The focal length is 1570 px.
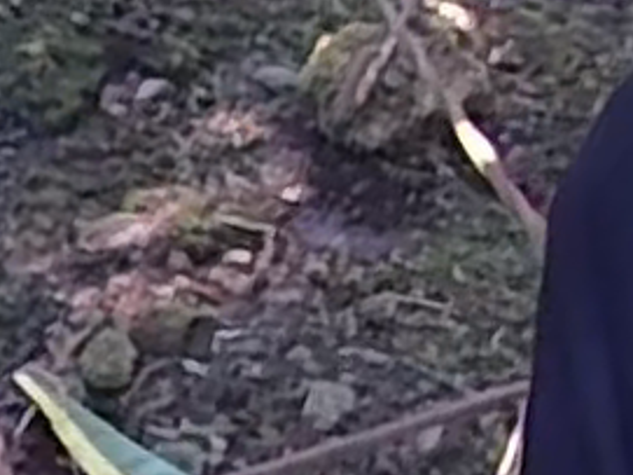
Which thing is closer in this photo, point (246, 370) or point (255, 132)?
point (246, 370)

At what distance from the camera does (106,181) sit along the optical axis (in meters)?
0.95

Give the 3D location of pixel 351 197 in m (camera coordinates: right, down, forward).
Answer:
(0.021, -0.024, 0.952)

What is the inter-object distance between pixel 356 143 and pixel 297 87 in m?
0.06

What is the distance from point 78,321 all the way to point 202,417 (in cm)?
9.7

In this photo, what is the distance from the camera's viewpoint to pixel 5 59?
3.294 feet

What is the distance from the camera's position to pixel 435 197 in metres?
0.95

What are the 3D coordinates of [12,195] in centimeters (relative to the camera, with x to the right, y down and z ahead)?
(-18.4, -2.5, 94.0)

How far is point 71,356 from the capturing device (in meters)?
0.86

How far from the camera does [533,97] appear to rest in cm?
101.4

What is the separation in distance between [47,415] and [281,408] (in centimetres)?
12.3

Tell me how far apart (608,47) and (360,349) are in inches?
12.20

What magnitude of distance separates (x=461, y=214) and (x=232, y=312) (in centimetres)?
15.7

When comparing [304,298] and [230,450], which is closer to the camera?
[230,450]

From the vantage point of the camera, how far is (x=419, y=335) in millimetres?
879

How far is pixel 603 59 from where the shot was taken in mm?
1040

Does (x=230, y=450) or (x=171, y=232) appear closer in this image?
(x=230, y=450)

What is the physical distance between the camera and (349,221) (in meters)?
0.94

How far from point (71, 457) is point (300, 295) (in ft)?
0.56

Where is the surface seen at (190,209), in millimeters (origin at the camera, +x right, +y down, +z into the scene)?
(-75, -17, 932)

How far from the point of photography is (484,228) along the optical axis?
933 mm
